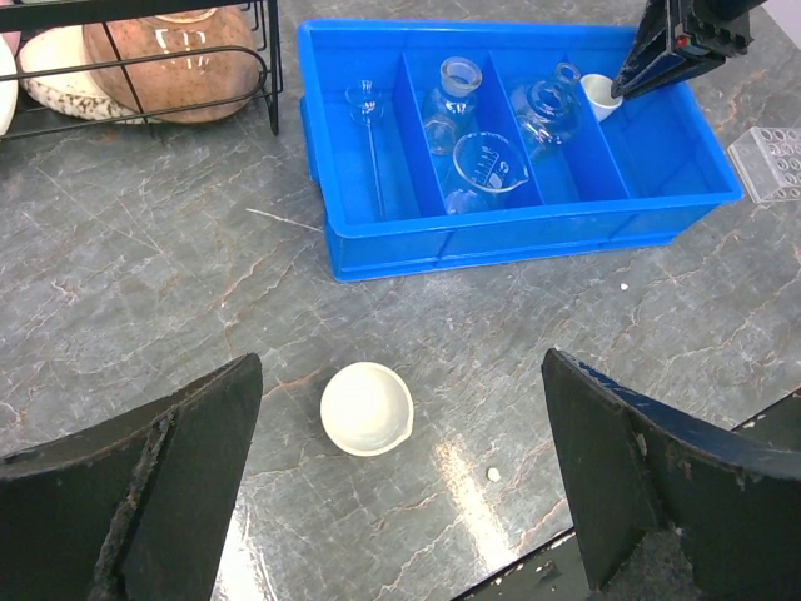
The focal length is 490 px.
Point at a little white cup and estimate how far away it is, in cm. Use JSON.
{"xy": [596, 84], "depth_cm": 48.7}
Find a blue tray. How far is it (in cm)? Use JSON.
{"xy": [641, 174], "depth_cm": 49.5}
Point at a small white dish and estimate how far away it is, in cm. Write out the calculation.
Location: (366, 406)
Edge pixels: (366, 362), (366, 456)
Apparent span = 456 − 362 = 94 px
Actual span ≈ 6.5 cm
Distance from the camera = focal length × actual span / apparent span = 490 × 6.5 / 94 = 33.9 cm
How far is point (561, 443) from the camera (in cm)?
13.2
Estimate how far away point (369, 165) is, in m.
0.441
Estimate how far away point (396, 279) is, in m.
0.409
